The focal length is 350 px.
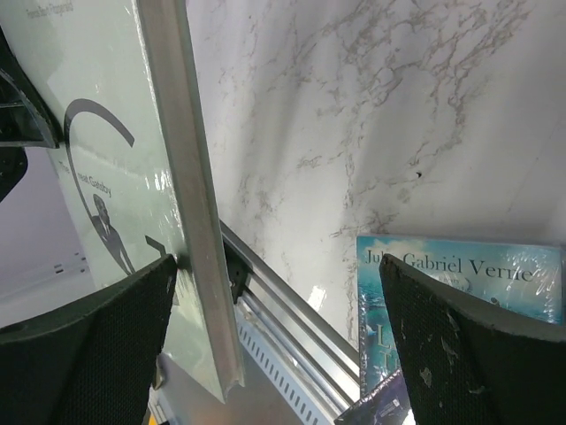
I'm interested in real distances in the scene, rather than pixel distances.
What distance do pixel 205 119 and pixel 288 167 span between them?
0.22m

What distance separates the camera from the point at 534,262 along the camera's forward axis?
215mm

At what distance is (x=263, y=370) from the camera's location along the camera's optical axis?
0.48 m

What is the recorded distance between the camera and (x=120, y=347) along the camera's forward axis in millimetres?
97

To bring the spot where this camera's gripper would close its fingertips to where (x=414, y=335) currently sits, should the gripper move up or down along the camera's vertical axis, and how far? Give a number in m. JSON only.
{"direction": "down", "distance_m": 0.018}

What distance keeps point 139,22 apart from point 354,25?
286mm

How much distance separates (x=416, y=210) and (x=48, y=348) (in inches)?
11.17

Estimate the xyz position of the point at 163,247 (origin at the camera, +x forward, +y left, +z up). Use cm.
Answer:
(15.1, 5.2, -1.5)

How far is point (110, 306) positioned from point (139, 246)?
8.4cm

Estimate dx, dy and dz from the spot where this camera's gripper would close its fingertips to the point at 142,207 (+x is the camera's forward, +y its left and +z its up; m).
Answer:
(0.002, 0.059, 0.023)

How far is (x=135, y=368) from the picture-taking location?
0.347 feet

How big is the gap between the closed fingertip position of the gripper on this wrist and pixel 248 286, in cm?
36.0

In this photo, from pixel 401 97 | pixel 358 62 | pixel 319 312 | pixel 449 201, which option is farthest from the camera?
pixel 319 312

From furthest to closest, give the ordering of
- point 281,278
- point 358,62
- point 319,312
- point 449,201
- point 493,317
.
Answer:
point 281,278 > point 319,312 > point 358,62 > point 449,201 > point 493,317

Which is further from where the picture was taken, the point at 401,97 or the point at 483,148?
the point at 401,97

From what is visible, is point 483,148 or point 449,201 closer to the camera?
point 483,148

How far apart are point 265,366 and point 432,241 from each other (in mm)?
316

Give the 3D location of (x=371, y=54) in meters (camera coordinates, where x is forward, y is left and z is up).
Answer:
(0.321, -0.085, 0.148)

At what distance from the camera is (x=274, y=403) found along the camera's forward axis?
466 mm

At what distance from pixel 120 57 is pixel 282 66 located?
1.070 feet

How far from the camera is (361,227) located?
13.54 inches

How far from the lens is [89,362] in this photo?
81mm

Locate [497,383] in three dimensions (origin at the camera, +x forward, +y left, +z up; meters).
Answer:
(0.068, -0.043, -0.034)

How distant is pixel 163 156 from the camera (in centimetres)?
12.2

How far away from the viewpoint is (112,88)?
0.429 ft

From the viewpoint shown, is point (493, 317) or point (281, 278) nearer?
point (493, 317)

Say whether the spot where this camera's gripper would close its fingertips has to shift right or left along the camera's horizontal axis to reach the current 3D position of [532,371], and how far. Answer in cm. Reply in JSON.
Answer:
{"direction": "right", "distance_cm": 4.5}
